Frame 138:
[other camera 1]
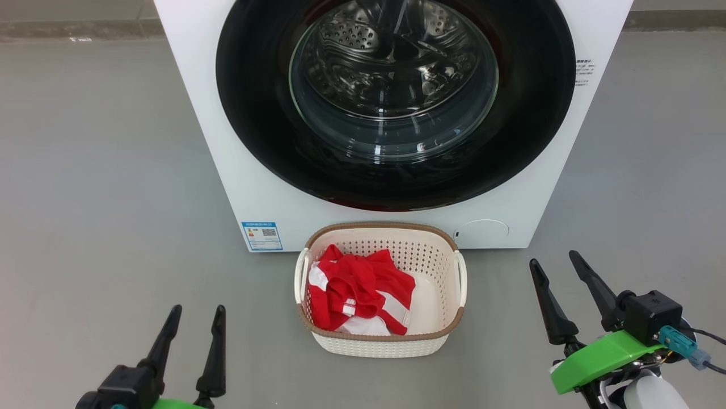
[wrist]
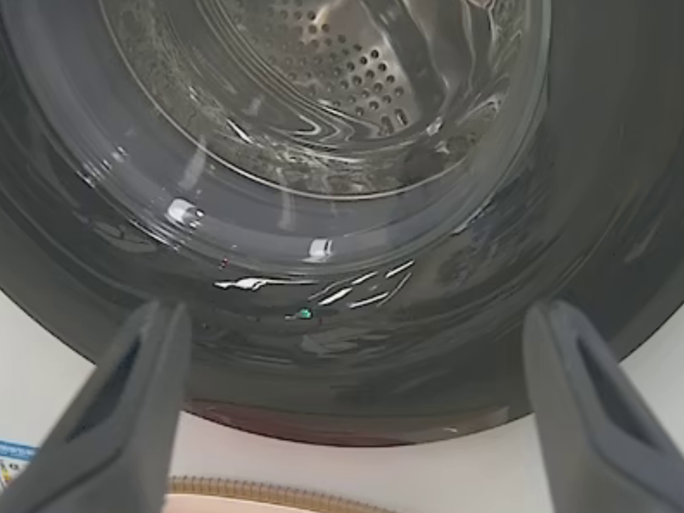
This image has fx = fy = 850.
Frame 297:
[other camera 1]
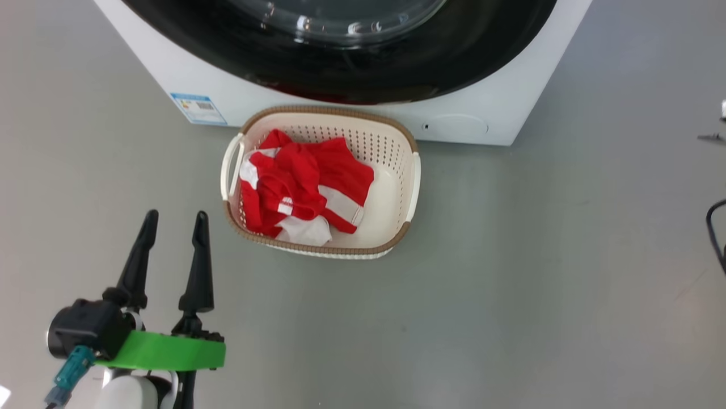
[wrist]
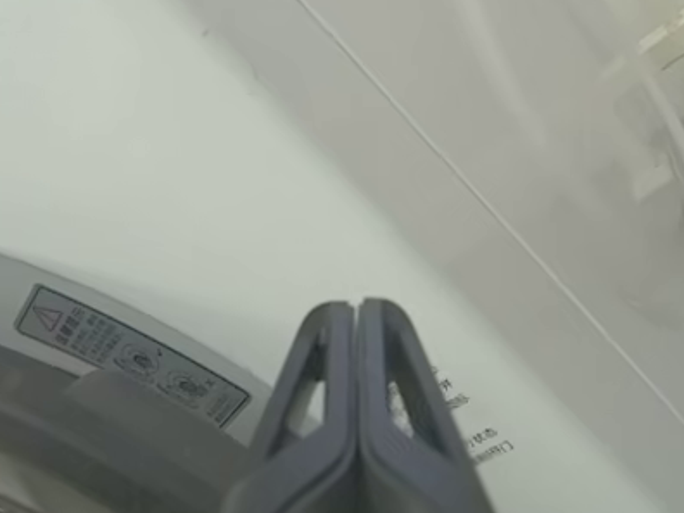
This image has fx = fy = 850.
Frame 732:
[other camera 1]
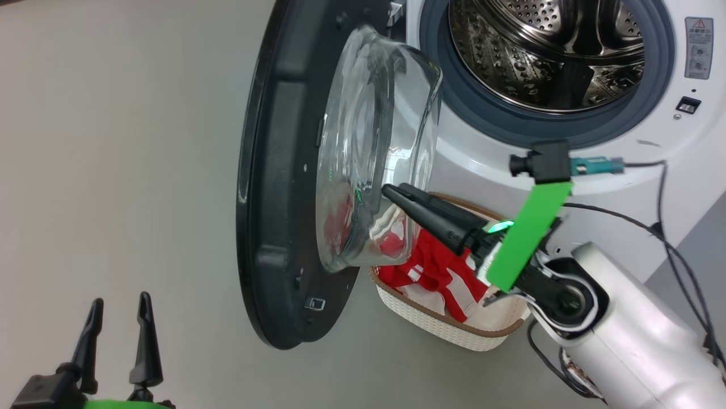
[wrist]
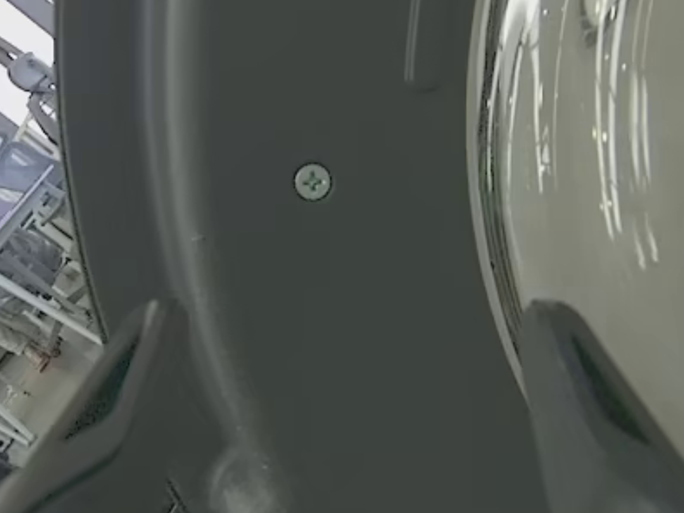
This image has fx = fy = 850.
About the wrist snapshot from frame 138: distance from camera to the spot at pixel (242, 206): 49.0 cm
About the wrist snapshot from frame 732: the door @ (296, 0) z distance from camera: 15.2 cm
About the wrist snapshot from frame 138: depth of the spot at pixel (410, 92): 43.3 cm
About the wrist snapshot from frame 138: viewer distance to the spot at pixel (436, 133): 43.5 cm
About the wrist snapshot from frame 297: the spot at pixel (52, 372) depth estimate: 19.7 cm
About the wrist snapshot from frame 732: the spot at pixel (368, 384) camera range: 17.5 cm
